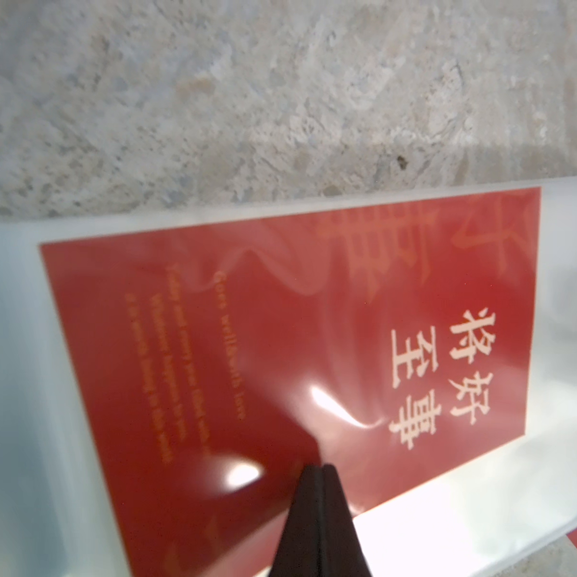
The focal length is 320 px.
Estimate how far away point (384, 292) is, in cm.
10.2
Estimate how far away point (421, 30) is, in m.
0.111
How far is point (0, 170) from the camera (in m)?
0.078
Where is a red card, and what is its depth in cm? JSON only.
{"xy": [273, 345], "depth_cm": 9.1}
